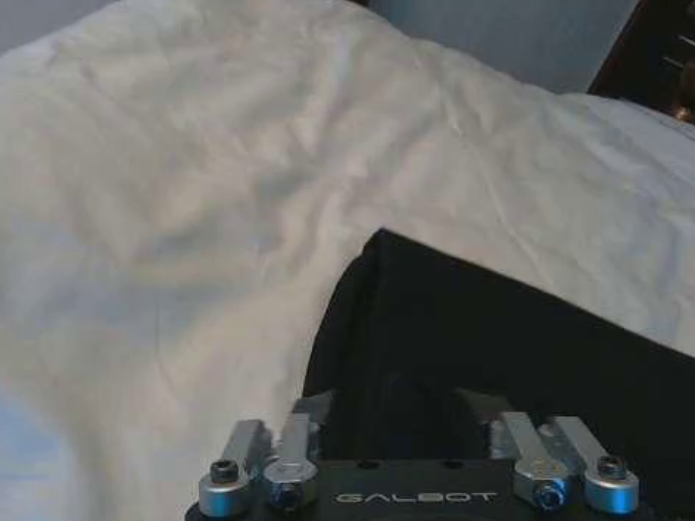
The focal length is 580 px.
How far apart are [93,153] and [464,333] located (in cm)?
25.8

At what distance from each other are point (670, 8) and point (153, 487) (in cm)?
391.9

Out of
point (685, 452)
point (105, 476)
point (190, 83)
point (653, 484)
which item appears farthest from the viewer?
point (190, 83)

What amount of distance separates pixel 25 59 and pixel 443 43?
10.978ft

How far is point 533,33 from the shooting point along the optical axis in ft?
11.444

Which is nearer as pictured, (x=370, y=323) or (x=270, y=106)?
(x=370, y=323)

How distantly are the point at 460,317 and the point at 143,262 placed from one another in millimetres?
198

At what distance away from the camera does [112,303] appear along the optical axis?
28.2cm

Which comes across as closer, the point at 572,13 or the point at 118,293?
the point at 118,293

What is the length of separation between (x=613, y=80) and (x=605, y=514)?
389.1cm

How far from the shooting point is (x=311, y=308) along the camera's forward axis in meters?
0.354

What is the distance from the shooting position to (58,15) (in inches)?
47.13

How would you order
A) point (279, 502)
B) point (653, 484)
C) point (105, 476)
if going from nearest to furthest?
point (279, 502) → point (105, 476) → point (653, 484)

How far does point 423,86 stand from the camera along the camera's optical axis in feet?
3.117

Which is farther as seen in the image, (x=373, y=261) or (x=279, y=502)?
(x=373, y=261)

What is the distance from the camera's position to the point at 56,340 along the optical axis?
251 millimetres

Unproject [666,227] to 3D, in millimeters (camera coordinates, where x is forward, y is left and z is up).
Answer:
(818, -459, 48)

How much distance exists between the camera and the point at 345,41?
103.0 cm

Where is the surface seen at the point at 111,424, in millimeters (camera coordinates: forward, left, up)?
(238, 96, -67)

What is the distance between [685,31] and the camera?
3281 millimetres

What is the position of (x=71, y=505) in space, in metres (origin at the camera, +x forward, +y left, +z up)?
(0.207, 0.099, -0.088)

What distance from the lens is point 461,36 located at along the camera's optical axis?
3.479 meters

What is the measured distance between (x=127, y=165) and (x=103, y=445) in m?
0.203
